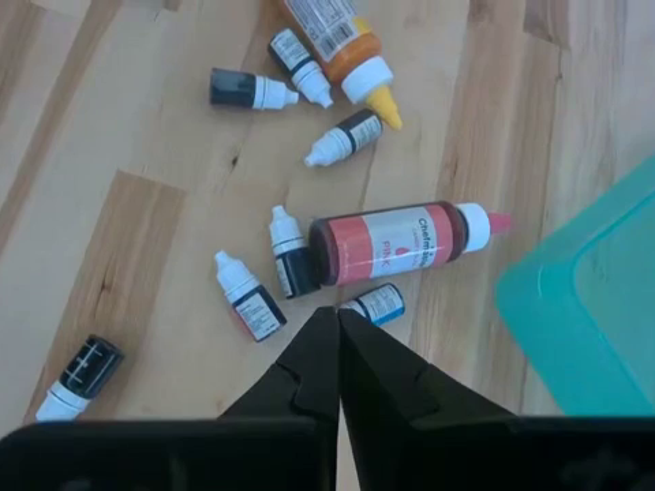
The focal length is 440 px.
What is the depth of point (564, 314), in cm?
21.2
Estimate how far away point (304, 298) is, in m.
0.239
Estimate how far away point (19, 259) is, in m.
0.211
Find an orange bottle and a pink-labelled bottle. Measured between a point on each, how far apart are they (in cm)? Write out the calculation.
Orange bottle: at (341, 40), depth ≈ 24.0 cm
Pink-labelled bottle: at (371, 244), depth ≈ 21.8 cm
Difference across the image ≈ 11.2 cm
Depth difference = 24.0 - 21.8 = 2.2 cm
Distance = sqrt(difference across the image^2 + depth difference^2) = sqrt(11.2^2 + 2.2^2) = 11.4 cm
